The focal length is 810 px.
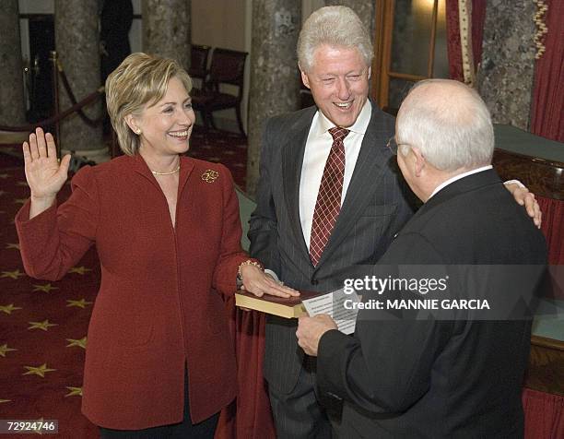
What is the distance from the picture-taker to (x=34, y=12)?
11.5m

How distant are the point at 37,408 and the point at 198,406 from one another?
6.22 ft

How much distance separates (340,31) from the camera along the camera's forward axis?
7.98 feet

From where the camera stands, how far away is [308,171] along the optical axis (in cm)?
259

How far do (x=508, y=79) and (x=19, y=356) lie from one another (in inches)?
139

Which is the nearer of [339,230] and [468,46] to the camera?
[339,230]

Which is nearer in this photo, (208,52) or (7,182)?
(7,182)

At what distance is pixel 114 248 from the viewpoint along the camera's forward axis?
2350 millimetres

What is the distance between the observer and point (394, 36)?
6.89 metres

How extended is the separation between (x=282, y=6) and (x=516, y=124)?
2.01m

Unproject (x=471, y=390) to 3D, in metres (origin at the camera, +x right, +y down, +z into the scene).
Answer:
(0.42, 0.38, 1.81)

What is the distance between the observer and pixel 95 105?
905 centimetres

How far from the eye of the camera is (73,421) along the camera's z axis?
3.92m

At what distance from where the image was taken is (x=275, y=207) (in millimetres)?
2697

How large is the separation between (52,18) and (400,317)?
1053 cm

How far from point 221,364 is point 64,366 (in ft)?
7.58

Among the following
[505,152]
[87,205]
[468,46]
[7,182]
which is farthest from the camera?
[7,182]

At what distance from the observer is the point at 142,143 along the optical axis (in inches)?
98.1

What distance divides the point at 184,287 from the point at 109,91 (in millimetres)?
630

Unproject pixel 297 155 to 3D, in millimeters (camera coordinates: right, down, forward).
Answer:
(49, -206, 2600)

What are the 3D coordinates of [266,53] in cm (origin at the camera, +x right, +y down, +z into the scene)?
(-12, -129, 627)

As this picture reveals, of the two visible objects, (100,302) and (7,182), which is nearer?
(100,302)

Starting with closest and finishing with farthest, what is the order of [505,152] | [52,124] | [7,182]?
[505,152] < [7,182] < [52,124]
